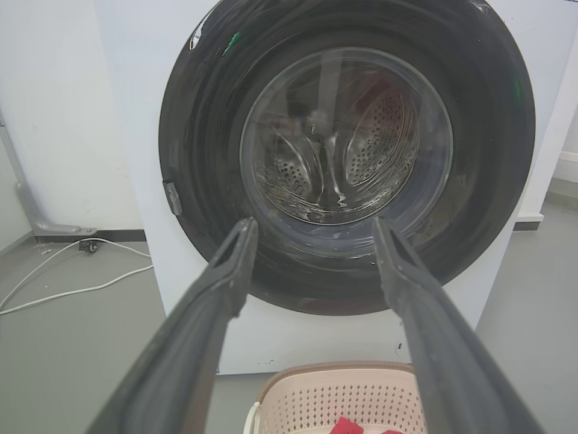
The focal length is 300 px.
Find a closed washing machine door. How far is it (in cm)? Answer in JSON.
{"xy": [480, 138], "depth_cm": 39.1}
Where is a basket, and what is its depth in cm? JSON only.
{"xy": [323, 392], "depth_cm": 52.3}
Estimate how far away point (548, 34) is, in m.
0.373
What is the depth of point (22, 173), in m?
0.961
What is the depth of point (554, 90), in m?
0.405
